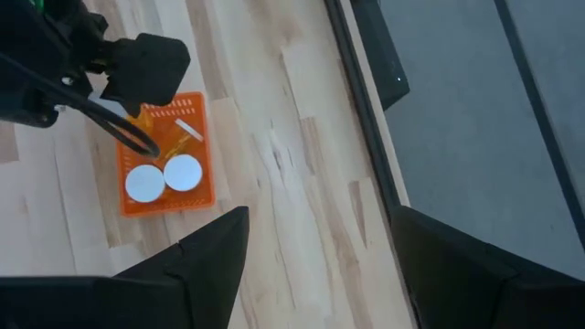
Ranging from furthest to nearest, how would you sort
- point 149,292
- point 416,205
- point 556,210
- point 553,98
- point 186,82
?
point 553,98, point 556,210, point 416,205, point 186,82, point 149,292

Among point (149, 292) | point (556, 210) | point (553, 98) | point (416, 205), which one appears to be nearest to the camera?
point (149, 292)

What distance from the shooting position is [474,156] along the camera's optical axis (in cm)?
145.3

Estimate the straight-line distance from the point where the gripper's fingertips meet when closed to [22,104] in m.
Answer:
0.213

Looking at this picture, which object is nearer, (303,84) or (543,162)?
(303,84)

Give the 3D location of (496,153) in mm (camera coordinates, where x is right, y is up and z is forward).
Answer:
(1026, 66, 1476)

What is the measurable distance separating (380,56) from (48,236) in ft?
2.908

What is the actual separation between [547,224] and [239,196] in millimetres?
1695

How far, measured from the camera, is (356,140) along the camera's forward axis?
1.575 ft

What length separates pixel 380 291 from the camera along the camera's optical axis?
45.1 centimetres

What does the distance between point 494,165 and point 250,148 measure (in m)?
1.472

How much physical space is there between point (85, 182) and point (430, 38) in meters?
1.633

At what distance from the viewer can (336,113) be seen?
481 mm

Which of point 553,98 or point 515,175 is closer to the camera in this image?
point 515,175

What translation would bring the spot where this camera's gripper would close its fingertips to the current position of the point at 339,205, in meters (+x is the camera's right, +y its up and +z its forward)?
(0.063, -0.042, 0.351)

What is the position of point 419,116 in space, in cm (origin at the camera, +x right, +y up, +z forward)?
(61.4, 24.0, 143.3)

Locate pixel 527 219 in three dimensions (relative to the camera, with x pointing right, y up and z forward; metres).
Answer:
(1.157, -0.263, 1.443)

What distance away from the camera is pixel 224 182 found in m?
0.439

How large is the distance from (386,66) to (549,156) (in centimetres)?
124.2

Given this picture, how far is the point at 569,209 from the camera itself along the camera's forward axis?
1485 mm

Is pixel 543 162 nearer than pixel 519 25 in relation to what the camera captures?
Yes

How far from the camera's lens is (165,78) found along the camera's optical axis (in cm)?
25.3

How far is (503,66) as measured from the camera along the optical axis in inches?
61.48

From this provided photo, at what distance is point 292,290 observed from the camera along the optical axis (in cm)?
43.1

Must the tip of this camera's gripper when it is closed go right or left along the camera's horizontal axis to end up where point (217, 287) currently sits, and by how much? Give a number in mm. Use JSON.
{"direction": "left", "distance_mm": 29}

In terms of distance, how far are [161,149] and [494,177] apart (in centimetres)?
157.2

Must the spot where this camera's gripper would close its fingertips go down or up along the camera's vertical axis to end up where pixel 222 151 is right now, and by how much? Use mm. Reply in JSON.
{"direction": "up", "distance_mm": 41}
